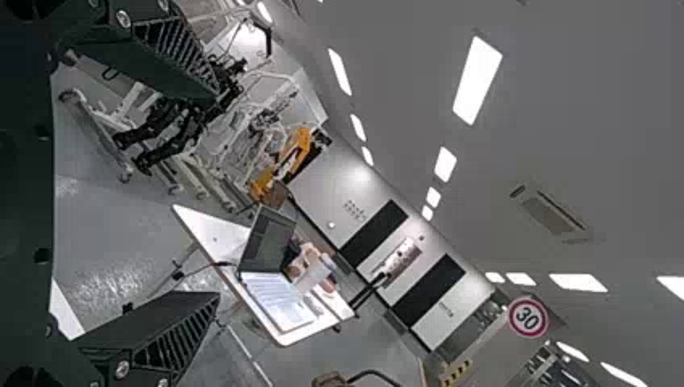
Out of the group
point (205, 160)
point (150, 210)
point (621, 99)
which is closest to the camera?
point (621, 99)

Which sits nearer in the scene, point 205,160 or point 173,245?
point 173,245

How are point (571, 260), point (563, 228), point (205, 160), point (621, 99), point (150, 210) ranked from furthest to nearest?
point (205, 160) > point (571, 260) > point (563, 228) > point (150, 210) > point (621, 99)

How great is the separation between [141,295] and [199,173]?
2900mm

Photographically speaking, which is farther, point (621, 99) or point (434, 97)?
point (434, 97)

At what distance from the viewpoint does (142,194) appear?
2857 millimetres

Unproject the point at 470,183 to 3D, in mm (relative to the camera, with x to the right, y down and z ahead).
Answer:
(1828, -132, 5215)

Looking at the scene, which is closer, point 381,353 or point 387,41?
point 387,41

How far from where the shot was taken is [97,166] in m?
2.589

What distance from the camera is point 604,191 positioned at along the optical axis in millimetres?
2906

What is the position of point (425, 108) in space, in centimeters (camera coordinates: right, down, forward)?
(99.5, -106.8, 449.7)

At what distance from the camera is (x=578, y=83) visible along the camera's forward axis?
228.3 centimetres

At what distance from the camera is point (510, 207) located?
4.722 meters

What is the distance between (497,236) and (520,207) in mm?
1991

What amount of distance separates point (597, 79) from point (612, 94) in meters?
0.126

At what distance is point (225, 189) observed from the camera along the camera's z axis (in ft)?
16.455

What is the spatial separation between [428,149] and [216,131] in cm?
328.5

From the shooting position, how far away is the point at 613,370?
6.491 m

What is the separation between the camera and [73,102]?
3029mm

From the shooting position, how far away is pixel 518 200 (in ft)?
13.795

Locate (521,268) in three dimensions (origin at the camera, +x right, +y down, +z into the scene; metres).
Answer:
(3.233, 1.424, 6.467)

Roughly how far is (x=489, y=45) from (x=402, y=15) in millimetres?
1094

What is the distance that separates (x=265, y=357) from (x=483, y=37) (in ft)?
9.068
